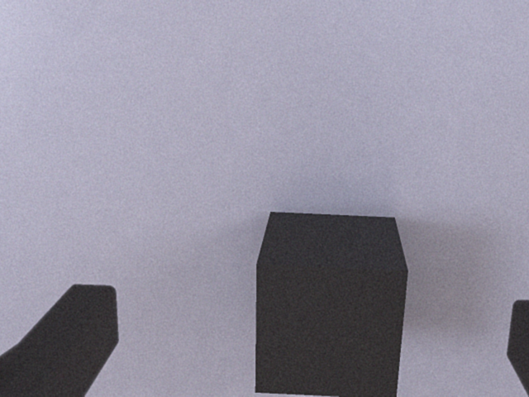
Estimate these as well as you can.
1. How far is the cube from the end effector fingertips in cm? Round it. Answer in a sentence.
The fingertips are 8 cm from the cube.
2. How far is the surface at x=96, y=266 from the end effector fingertips in cm? Round it. Answer in a sentence.
The fingertips are 16 cm from the surface at x=96, y=266.
3. How far is the surface at x=85, y=22 from the end effector fingertips in cm? Round it. Answer in a sentence.
The fingertips are 16 cm from the surface at x=85, y=22.
